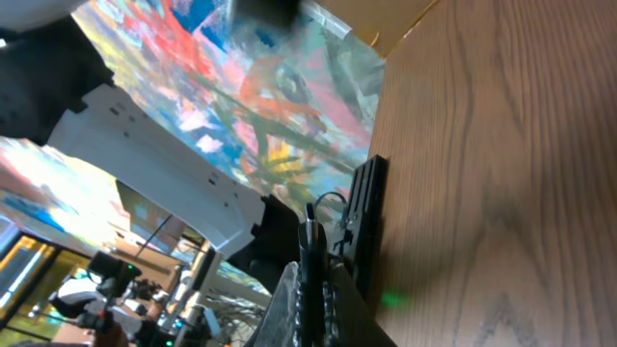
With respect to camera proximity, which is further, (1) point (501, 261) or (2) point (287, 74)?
(2) point (287, 74)

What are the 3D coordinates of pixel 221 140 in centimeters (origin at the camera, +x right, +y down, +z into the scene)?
(-34.4, -12.9, 127.7)

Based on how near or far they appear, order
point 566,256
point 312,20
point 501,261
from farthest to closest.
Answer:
point 312,20 > point 501,261 > point 566,256

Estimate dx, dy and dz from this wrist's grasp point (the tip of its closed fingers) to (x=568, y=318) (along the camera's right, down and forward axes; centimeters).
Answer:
(16.6, 5.8, 10.1)

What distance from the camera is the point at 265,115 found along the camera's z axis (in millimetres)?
1081

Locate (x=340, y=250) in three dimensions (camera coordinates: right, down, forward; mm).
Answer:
(48, 107, 427)

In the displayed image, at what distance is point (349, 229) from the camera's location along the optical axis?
438 mm

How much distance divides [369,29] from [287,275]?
0.74 meters

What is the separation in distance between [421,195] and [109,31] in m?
1.07

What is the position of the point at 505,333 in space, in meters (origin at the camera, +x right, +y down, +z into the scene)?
(0.144, 0.117, 0.223)

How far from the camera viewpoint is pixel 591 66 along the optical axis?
0.26 m

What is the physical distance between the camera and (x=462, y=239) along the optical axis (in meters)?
0.30

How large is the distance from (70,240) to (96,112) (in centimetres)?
403.3

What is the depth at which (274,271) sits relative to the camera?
1.132 ft

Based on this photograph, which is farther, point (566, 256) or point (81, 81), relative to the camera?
point (81, 81)

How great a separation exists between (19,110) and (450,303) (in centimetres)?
38.1

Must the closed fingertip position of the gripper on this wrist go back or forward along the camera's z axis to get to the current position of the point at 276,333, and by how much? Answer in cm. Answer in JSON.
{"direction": "back", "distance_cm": 3.5}

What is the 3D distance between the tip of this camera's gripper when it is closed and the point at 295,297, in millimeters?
21

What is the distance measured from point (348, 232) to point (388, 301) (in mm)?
111

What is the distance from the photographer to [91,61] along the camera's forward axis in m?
0.27

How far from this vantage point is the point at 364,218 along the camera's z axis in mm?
429

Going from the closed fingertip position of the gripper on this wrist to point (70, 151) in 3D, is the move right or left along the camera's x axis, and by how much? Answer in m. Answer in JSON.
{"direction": "left", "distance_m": 0.196}

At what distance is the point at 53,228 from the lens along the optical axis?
3.28 meters

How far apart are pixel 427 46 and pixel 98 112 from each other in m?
0.53

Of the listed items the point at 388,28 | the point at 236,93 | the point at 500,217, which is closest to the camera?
the point at 500,217

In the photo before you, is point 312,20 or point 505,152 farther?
point 312,20

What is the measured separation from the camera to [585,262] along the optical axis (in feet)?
0.66
